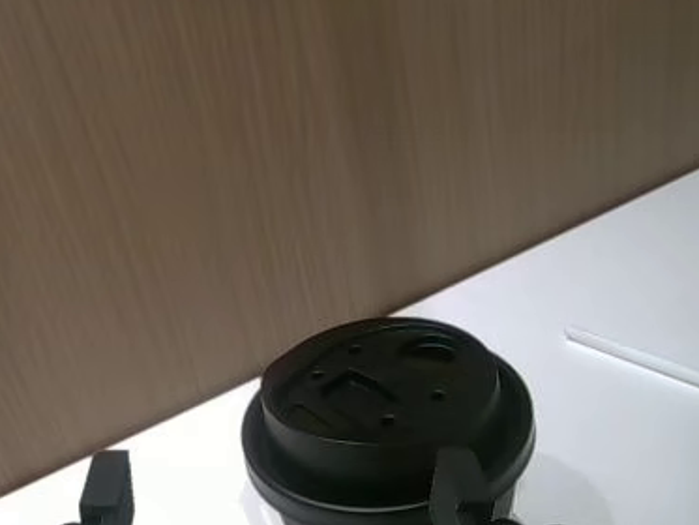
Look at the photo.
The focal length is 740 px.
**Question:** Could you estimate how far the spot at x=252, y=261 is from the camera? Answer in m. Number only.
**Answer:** 0.399

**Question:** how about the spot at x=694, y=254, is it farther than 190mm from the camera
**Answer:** yes

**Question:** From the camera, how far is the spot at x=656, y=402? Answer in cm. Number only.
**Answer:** 35.5

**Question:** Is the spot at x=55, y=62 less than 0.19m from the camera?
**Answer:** no

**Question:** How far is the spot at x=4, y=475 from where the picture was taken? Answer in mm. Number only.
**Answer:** 356

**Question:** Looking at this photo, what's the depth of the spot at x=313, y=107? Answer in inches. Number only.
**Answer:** 15.4

